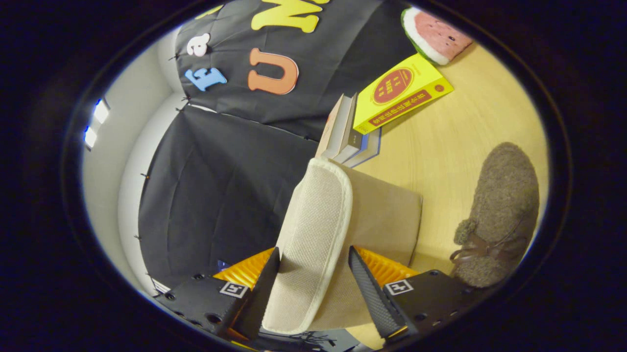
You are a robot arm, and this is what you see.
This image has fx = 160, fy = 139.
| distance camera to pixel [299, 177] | 1027 millimetres |
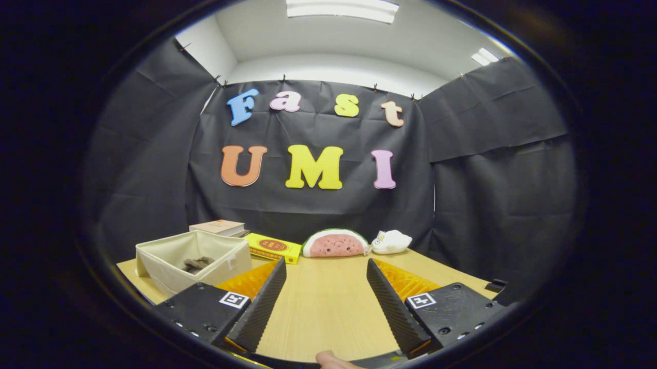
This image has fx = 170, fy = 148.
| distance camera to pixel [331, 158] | 1064 millimetres |
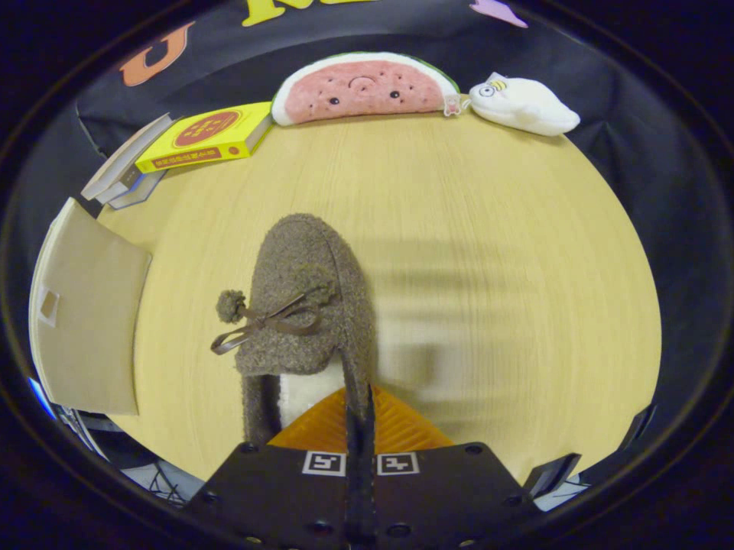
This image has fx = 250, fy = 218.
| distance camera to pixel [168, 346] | 183 millimetres |
